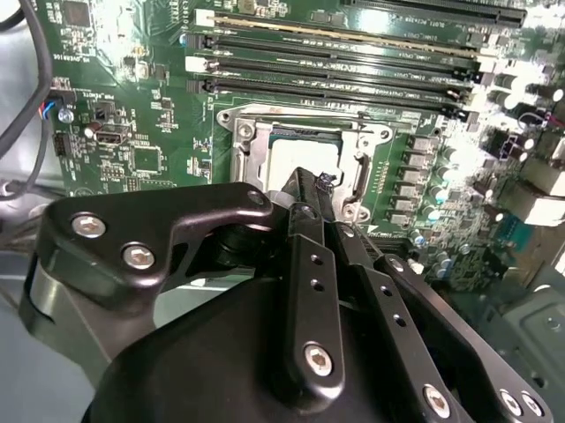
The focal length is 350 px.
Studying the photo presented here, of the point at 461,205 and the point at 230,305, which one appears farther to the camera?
the point at 461,205

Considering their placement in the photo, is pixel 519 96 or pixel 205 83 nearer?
pixel 205 83

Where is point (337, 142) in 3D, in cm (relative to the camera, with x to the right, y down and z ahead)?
(3.3, -3.9, 20.4)

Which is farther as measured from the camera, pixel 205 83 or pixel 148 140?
pixel 148 140

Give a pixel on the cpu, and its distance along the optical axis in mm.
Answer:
[296,158], 204 mm

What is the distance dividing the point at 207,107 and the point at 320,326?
0.514 feet

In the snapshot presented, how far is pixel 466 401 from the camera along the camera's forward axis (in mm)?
83

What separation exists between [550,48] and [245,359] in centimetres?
23.1

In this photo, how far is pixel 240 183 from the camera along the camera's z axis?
114 millimetres

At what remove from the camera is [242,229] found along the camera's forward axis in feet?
0.344

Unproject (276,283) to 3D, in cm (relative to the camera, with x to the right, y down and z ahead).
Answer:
(-0.1, 1.9, 8.8)

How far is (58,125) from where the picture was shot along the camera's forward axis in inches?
7.67

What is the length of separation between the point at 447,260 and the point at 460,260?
0.020 metres

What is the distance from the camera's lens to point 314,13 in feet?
0.575

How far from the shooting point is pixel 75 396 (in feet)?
0.562

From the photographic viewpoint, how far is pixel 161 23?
0.570 feet

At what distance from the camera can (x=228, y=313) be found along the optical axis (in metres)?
0.073

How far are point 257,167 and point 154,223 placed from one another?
5.14 inches
